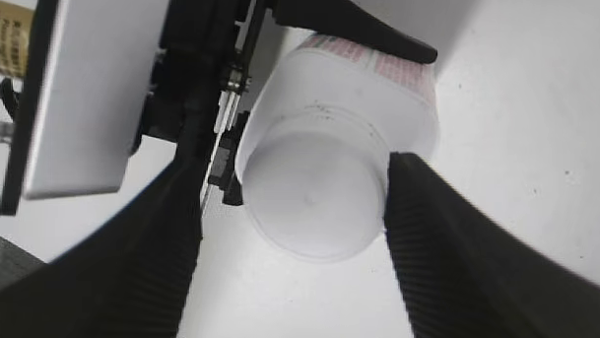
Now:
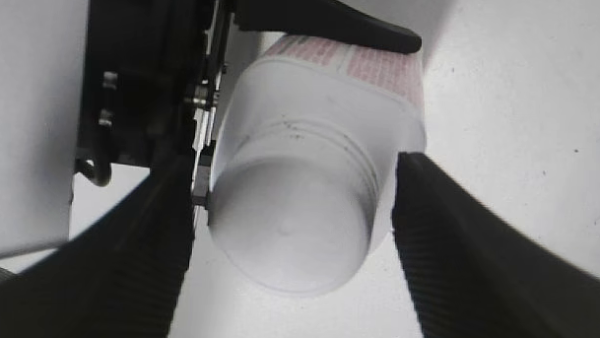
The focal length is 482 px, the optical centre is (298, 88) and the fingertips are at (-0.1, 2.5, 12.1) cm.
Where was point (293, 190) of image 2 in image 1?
[322, 164]
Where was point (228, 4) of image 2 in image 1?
out of view
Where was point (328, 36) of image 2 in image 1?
[354, 40]
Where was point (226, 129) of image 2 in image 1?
[259, 109]
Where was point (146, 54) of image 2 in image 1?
[192, 36]
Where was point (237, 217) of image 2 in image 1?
[269, 183]
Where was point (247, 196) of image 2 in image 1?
[280, 165]
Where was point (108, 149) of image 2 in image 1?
[144, 120]
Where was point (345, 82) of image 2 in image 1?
[372, 78]
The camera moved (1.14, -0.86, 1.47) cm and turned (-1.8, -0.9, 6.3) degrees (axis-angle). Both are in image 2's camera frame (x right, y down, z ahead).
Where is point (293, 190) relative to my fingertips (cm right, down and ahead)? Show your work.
Same point in image 1: (322, 164)
Lens distortion: small
With the camera's turn undone = (322, 164) rotated by (1.8, 0.9, -6.3) degrees = (337, 145)
Parallax in y = 145 − 190 = -45 px
Pixels from centre = 145 − 88 = 57 px
Depth = (focal length × move down − pixels from centre × move ahead) / parallax = (482 × (-0.86) − 57 × 1.47) / (-45) = (-414.52 − 83.79) / (-45) = -498.31 / (-45) = 11.1 cm
Right of the camera = (x − centre x) × depth / focal length = (293 − 298) × 11.1 / 482 = -0.1 cm
Down from the camera = (y − centre y) × depth / focal length = (190 − 88) × 11.1 / 482 = 2.3 cm
Offset = (right, down, depth) − fingertips = (-0.1, 2.3, 11.1) − (-0.1, 2.5, 12.1) = (0.0, -0.2, -1.0) cm
Between the fingers? yes
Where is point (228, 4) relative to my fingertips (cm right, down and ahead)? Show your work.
Same point in image 1: out of view, so can't triangulate
Estimated depth ≈ 16.6 cm
Right of the camera = (x − centre x) × depth / focal length = (228 − 298) × 16.6 / 482 = -2.4 cm
Down from the camera = (y − centre y) × depth / focal length = (4 − 88) × 16.6 / 482 = -2.9 cm
Offset = (right, down, depth) − fingertips = (-2.4, -2.9, 16.6) − (-0.1, 2.5, 12.1) = (-2.3, -5.4, 4.5) cm
Between the fingers? no
